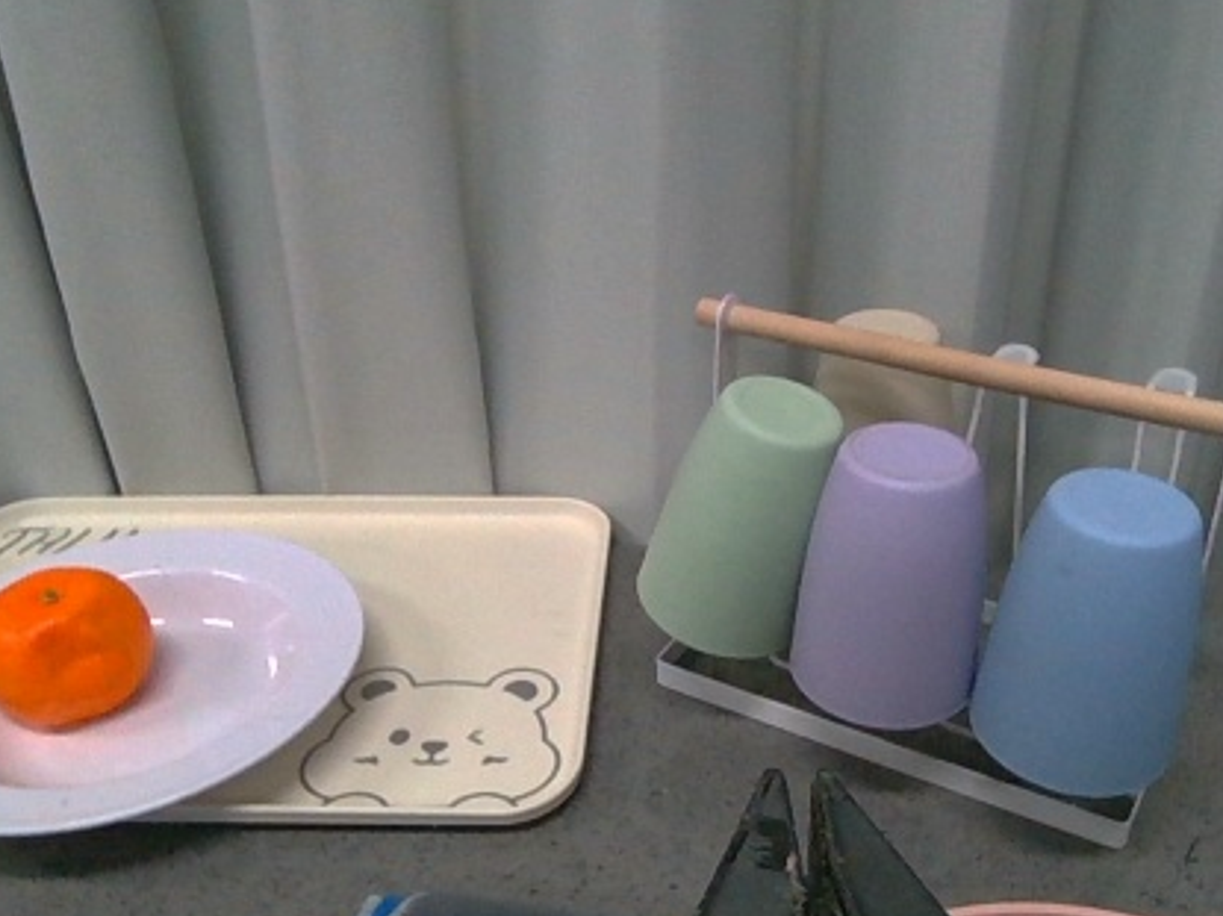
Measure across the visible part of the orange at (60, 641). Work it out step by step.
True size: about 7.3 cm
Edge pixels: (38, 573), (87, 721)
Size in pixels = sqrt((87 - 38)^2 + (721 - 573)^2) = 156 px
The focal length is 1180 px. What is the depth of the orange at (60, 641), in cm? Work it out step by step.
Depth = focal length * true size / size in pixels = 1180 * 7.3 / 156 = 55.2 cm
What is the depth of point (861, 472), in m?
0.439
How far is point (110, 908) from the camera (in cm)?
46.1
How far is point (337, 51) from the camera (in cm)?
55.5
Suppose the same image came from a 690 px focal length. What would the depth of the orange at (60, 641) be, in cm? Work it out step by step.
Depth = focal length * true size / size in pixels = 690 * 7.3 / 156 = 32.3 cm
